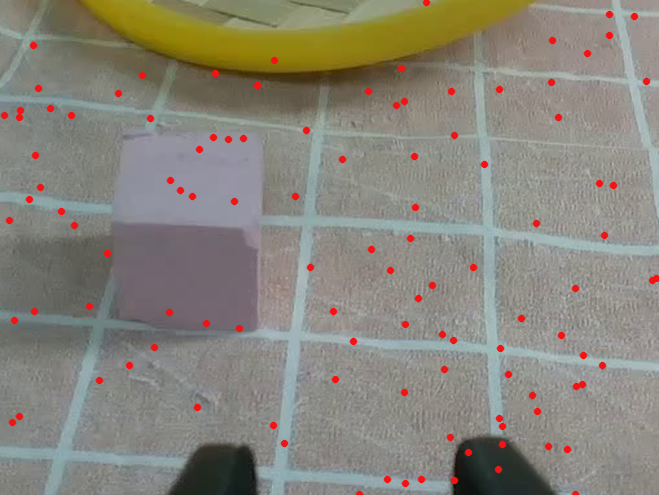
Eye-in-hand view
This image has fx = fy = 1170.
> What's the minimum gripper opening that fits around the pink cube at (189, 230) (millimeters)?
34 mm
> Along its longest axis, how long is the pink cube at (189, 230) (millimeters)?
48 mm
